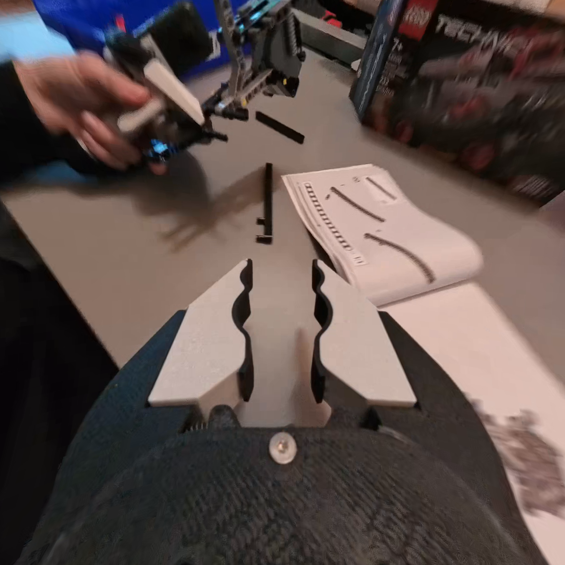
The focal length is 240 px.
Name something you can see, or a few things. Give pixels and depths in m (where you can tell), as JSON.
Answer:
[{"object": "blue bin", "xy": [91, 21]}, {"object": "open instruction booklet", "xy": [382, 232], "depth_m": 0.234}, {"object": "model", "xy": [263, 58], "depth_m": 0.193}, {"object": "shorter black beam", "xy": [279, 127], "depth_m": 0.328}, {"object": "lego box", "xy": [458, 76], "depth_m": 0.266}]

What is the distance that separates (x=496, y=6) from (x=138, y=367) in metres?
0.404

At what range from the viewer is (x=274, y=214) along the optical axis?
0.254 m

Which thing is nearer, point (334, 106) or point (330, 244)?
point (330, 244)

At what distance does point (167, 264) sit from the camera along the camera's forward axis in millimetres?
213

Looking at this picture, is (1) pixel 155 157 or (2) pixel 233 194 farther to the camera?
(2) pixel 233 194

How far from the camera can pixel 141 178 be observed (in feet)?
0.866

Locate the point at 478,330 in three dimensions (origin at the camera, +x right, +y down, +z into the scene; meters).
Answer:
(0.167, 0.041, 0.202)

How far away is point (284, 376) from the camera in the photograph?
17.3 cm

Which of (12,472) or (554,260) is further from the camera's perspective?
(554,260)

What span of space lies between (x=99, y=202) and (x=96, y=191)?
0.018 meters

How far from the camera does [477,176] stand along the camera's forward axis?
12.48 inches

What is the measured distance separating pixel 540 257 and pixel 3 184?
0.563 m

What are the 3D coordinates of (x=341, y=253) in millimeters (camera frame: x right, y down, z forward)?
(52, -26, 209)

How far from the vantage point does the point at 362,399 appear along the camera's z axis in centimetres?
6.3

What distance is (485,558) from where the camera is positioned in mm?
37

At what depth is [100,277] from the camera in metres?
0.201

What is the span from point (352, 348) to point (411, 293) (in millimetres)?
156
